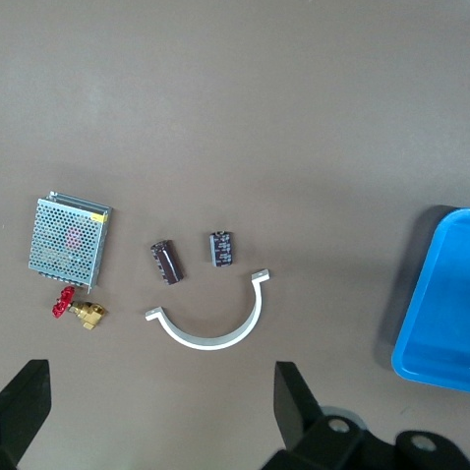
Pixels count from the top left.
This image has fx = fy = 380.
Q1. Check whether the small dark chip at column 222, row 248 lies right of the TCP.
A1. Yep.

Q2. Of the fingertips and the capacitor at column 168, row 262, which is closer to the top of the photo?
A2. The capacitor at column 168, row 262.

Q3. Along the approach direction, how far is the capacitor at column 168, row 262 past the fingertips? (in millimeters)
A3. 402mm.

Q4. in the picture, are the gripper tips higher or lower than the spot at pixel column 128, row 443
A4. Higher.

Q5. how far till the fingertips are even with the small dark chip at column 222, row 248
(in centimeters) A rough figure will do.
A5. 39cm.

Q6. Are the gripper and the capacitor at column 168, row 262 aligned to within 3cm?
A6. Yep.

